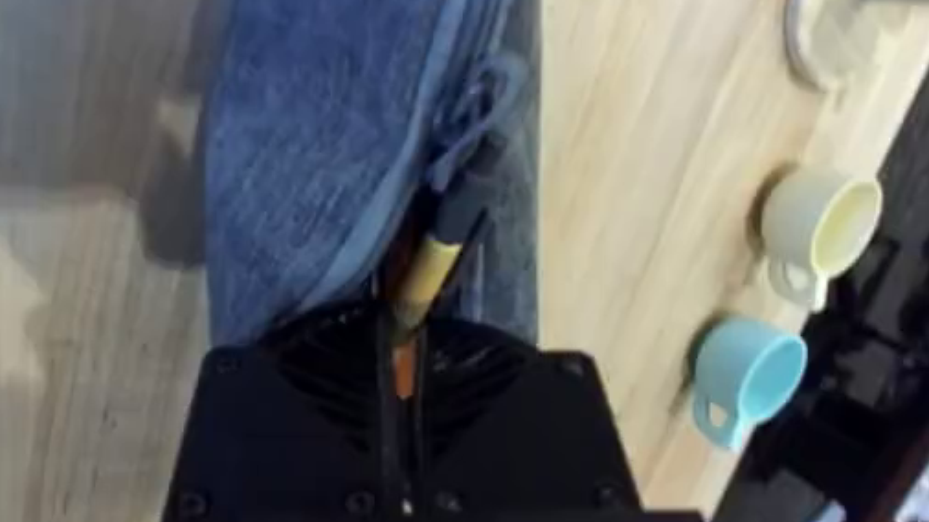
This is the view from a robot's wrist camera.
the light blue cup at x=748, y=379 depth (from camera) (inches):
14.3
the cream cup at x=821, y=232 est. width (inches):
2.5
the cream cup at x=821, y=232 or the blue-grey bag at x=333, y=113 nearer camera:
blue-grey bag
